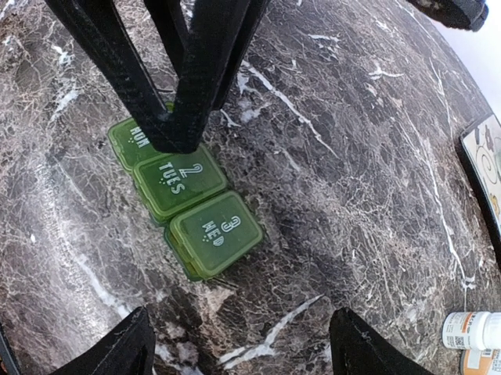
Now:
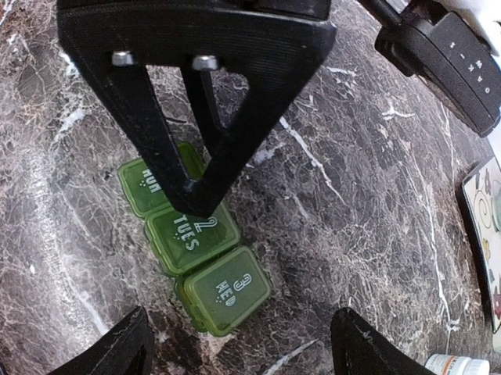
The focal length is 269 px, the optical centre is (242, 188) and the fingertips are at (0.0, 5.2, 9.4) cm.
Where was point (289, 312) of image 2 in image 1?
[289, 266]
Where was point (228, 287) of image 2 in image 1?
[216, 227]
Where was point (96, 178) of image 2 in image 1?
[91, 148]
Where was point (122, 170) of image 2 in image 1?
[111, 131]
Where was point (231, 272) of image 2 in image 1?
[218, 213]
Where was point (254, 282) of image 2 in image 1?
[243, 225]
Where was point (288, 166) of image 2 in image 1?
[275, 123]
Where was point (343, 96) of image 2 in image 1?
[326, 59]
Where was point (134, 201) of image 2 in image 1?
[123, 158]
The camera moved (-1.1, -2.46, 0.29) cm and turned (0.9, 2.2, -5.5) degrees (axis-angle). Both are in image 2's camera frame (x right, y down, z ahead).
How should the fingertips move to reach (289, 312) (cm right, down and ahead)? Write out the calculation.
In image 1: (289, 266)
Lens distortion: too large to triangulate
Estimated depth ≈ 14.7 cm
Right of the camera ≈ 2.8 cm
Down from the camera ≈ 7.5 cm
Offset = (right, down, depth) − fingertips = (2.8, 7.5, 14.7) − (0.0, 5.2, 9.4) = (2.8, 2.3, 5.3) cm
Between the fingers? no
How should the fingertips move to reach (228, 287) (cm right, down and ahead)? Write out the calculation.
In image 1: (216, 227)
Lens distortion: small
Corrected for the turn = (216, 227) rotated by (-0.9, -2.2, 5.5) degrees = (202, 228)
Parallax in y = 228 − 287 = -59 px
Pixels from centre = 228 − 188 = 40 px
Depth = (focal length × move down − pixels from centre × move ahead) ÷ parallax = (269 × (-2.46) − 40 × 0.29) ÷ (-59) = (-661.74 − 11.6) ÷ (-59) = -673.34 ÷ (-59) = 11.4 cm
Right of the camera ≈ -0.6 cm
Down from the camera ≈ 4.4 cm
Offset = (right, down, depth) − fingertips = (-0.6, 4.4, 11.4) − (0.0, 5.2, 9.4) = (-0.6, -0.8, 2.0) cm
Between the fingers? no
